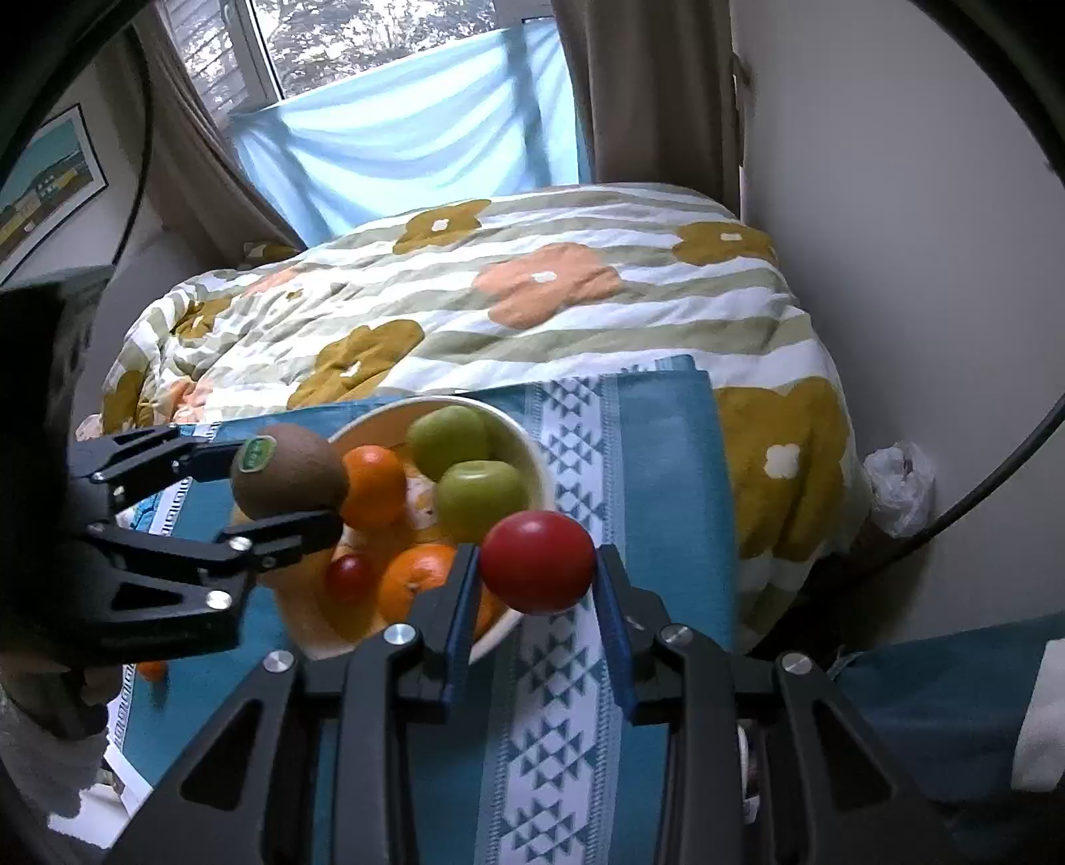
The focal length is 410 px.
If this image were projected onto a thin translucent screen, which side of the small red round fruit at (538, 557) would the tiny orange fruit at (375, 503) seem to be on, left or right, to someone standing behind the screen? Answer: right
A robot reported the tiny orange fruit at (375, 503) as the less distant object compared with the small red round fruit at (538, 557). Was that report accurate? Answer: no
A horizontal scan of the image sees the small red round fruit at (538, 557) before the tiny orange fruit at (375, 503). At which edge, right or left, does the scan finish? Answer: left
